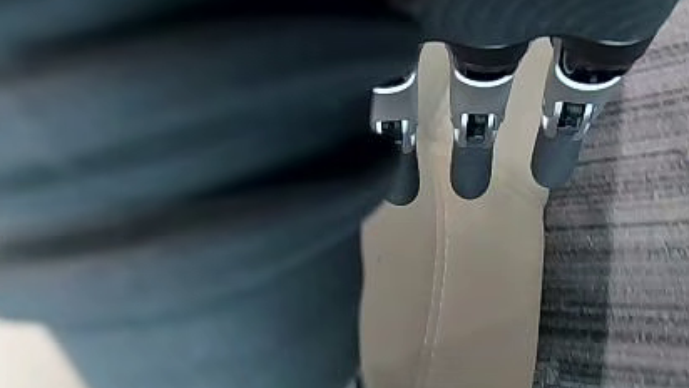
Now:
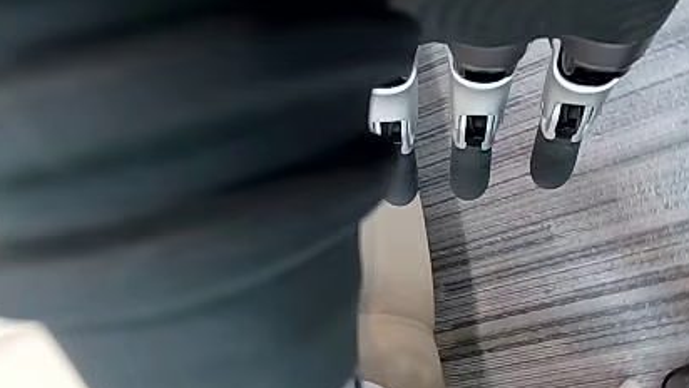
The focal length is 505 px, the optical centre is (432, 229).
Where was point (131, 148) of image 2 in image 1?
on the gripper
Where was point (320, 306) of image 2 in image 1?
on the gripper
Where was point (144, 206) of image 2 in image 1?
on the gripper
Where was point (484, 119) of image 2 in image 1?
on the gripper
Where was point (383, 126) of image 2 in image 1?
on the gripper
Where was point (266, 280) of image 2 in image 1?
on the gripper
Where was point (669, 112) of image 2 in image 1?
out of view
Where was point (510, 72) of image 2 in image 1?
on the gripper
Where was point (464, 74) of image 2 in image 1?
on the gripper
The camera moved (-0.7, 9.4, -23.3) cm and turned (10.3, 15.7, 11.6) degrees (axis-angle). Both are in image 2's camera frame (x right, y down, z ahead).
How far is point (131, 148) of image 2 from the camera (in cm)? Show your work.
Match in image 1: it moves with the camera, so can't triangulate
Estimated depth: about 4.6 cm
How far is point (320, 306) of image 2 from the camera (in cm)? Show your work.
Match in image 1: it moves with the camera, so can't triangulate
Estimated depth: about 6.2 cm
